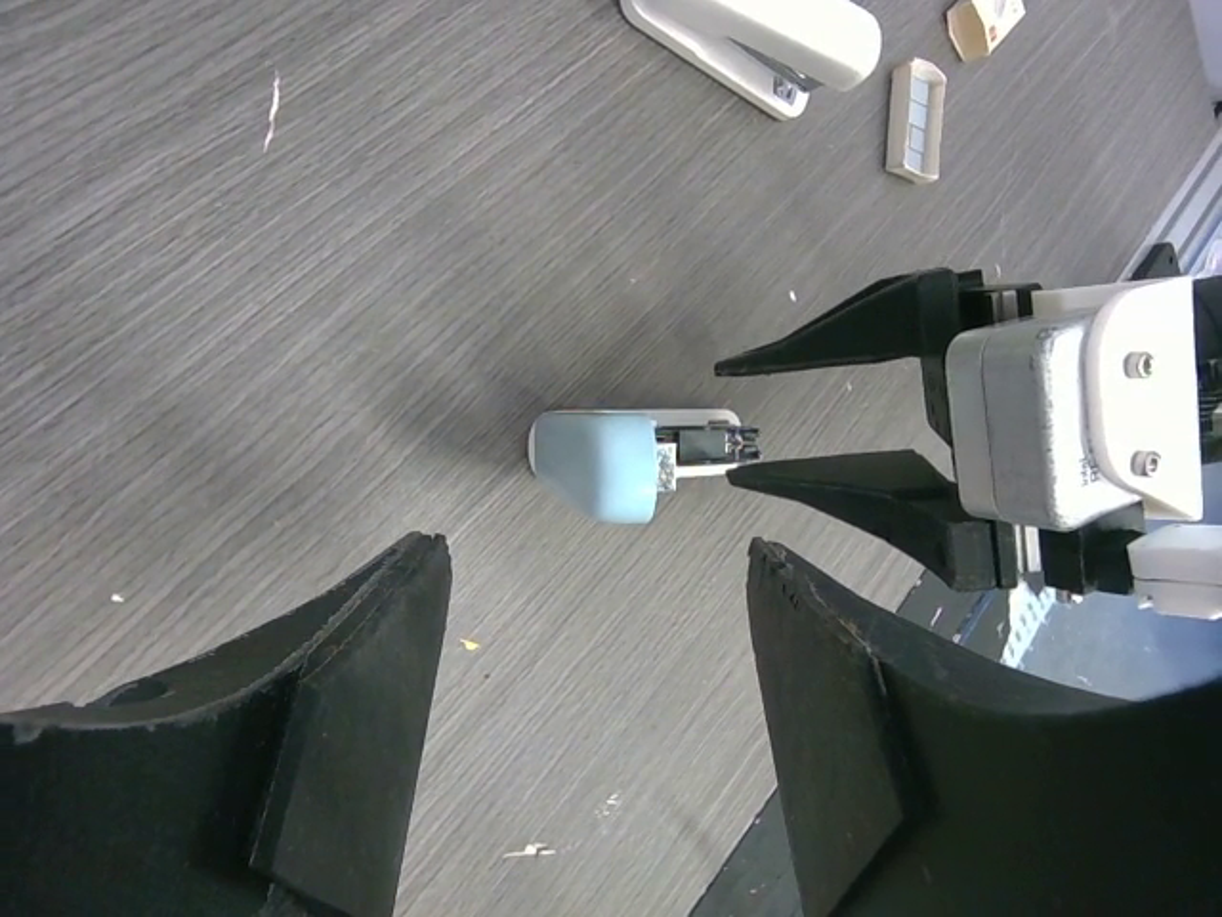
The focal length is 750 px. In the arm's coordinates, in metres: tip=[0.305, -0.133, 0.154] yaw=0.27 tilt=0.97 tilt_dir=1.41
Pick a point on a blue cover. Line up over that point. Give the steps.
Blue cover: pixel (596, 459)
Going straight down, the gripper lands at: (394, 505)
Error right in the picture ≈ 0.020 m
Error up in the picture ≈ 0.017 m
Picture right, in the arm's axes = (cos(yaw), sin(yaw)) = (cos(0.27), sin(0.27)) = (0.964, 0.267)
Picture up, in the arm's axes = (-sin(yaw), cos(yaw)) = (-0.267, 0.964)
Move = error right * picture right + error up * picture up = 0.020 * (0.964, 0.267) + 0.017 * (-0.267, 0.964) = (0.015, 0.022) m
New position = tip + move = (0.305, -0.133) + (0.015, 0.022) = (0.320, -0.111) m
Length of the move = sqrt(0.015^2 + 0.022^2) = 0.027 m
Lined up already (within 0.02 m)? 0.027 >= 0.02, so no
